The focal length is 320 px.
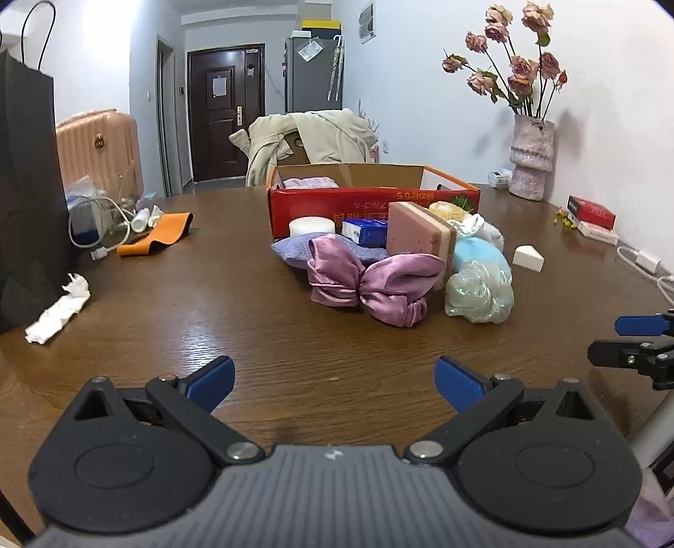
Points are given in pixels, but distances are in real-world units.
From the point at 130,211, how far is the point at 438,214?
0.522 metres

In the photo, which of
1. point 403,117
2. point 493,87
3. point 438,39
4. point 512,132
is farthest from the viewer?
point 403,117

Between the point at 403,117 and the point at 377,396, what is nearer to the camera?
the point at 377,396

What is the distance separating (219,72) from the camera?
11.874ft

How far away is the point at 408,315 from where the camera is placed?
10.15 inches

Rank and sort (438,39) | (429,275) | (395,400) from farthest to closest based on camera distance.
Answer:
(438,39) > (429,275) > (395,400)

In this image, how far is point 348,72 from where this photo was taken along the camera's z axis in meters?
2.463

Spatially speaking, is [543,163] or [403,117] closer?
[543,163]

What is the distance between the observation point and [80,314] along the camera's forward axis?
0.854 ft

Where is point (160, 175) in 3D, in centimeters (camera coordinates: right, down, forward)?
(-194.2, -117.3, 295.9)

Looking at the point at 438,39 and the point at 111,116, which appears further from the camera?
the point at 438,39

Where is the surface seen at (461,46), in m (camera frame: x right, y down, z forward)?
(0.520, -0.966, 0.951)

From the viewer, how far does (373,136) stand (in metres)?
1.196

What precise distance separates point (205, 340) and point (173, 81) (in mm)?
4286

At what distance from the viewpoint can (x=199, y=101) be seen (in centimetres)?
376.1

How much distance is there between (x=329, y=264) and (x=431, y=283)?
91 mm

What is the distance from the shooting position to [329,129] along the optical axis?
3.846ft

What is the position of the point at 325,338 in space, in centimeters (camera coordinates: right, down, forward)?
(-0.8, 4.7, 25.2)

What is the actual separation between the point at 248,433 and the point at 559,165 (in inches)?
37.79

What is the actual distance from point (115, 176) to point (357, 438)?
2.016 feet

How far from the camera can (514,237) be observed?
468 mm

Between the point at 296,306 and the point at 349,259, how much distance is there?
6.9cm

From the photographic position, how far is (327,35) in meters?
2.414
